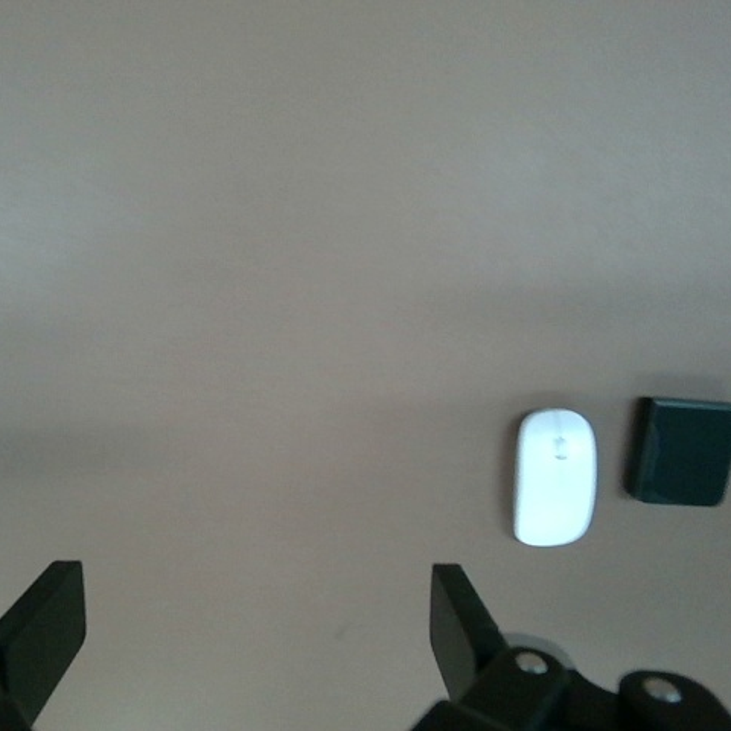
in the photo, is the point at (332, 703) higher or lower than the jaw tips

lower

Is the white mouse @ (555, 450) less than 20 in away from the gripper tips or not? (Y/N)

Y

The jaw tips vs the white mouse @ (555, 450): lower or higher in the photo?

lower

